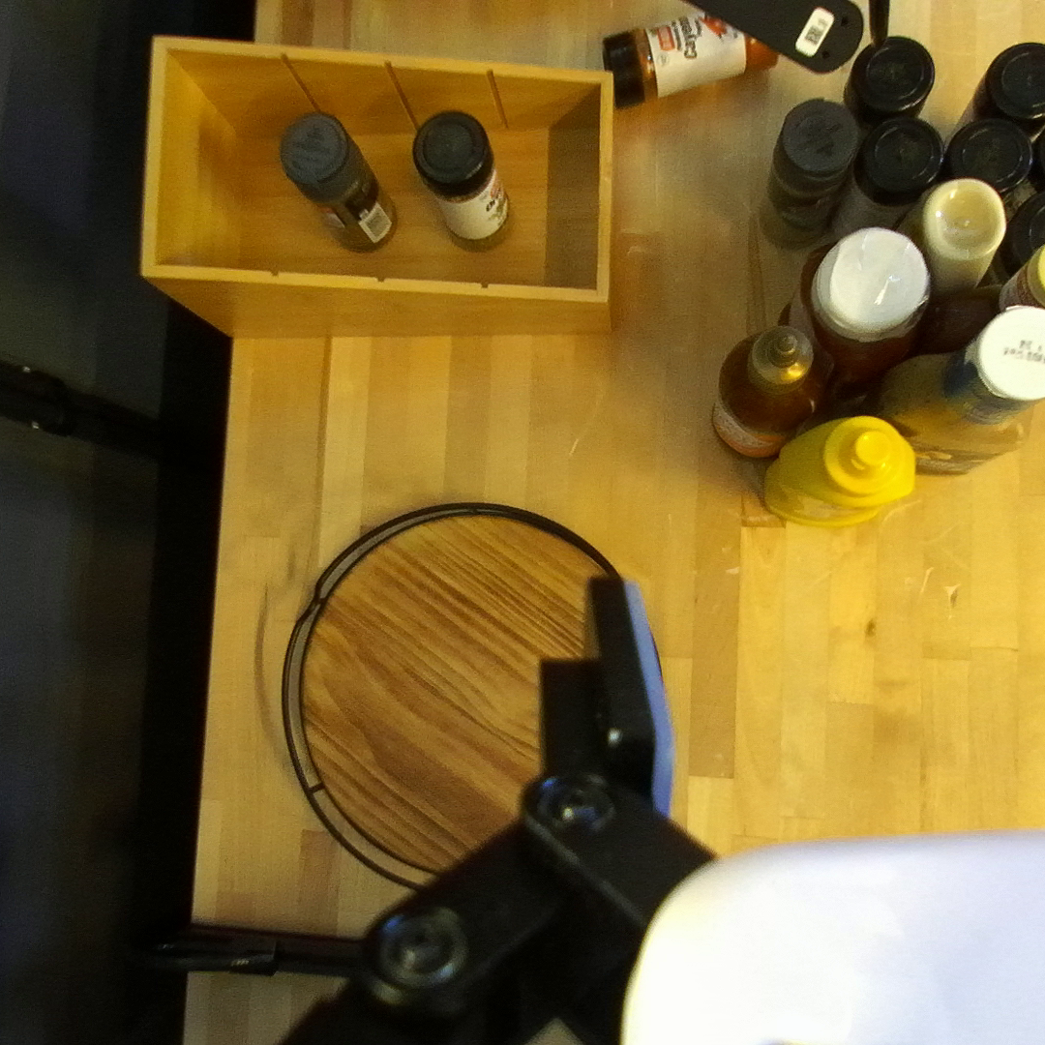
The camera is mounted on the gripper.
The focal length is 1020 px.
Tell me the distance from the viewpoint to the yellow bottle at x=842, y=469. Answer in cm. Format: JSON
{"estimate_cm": 52}
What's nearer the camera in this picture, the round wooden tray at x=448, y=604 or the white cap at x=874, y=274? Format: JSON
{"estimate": "white cap"}
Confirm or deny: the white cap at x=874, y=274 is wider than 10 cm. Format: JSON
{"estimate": false}
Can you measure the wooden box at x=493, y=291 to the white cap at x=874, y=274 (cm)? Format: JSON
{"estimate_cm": 21}
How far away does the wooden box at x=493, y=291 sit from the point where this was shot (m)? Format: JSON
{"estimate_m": 0.60}
